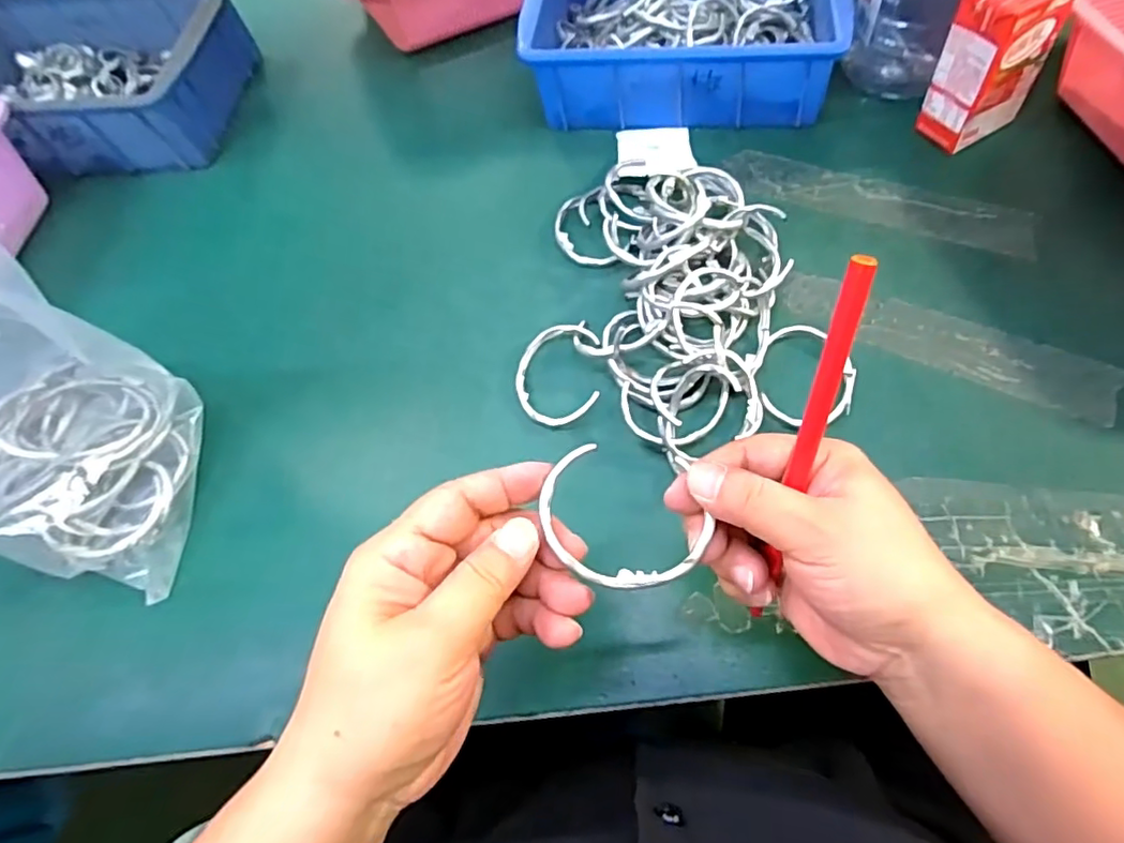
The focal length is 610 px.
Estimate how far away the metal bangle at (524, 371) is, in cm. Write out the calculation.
Edges: (556, 324), (556, 427)
True size ≈ 6.5 cm
Size in pixels = 427 − 324 = 103 px
Depth = focal length × true size ÷ size in pixels = 610 × 6.5 ÷ 103 = 38.5 cm
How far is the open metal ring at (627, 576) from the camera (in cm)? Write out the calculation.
Edges: (544, 478), (691, 569)
True size ≈ 6.8 cm
Size in pixels = √((691 − 544)² + (569 − 478)²) = 173 px
Depth = focal length × true size ÷ size in pixels = 610 × 6.8 ÷ 173 = 24.0 cm
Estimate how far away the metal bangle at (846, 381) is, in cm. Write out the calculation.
Edges: (797, 324), (797, 426)
True size ≈ 6.3 cm
Size in pixels = 426 − 324 = 102 px
Depth = focal length × true size ÷ size in pixels = 610 × 6.3 ÷ 102 = 37.7 cm
